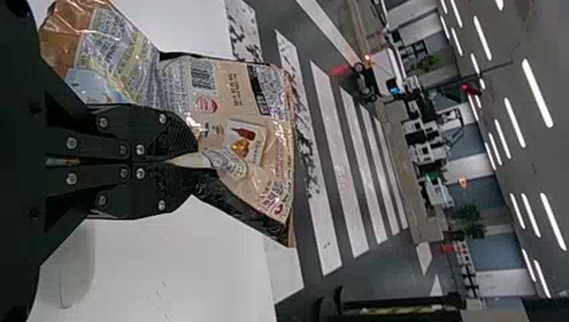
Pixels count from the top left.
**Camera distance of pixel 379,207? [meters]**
I'd say 4.228 meters.

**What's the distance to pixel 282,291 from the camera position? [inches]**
Roughly 69.8 inches from the viewpoint.

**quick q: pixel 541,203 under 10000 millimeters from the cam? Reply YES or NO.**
YES

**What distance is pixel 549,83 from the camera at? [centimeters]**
About 444.3 centimeters.

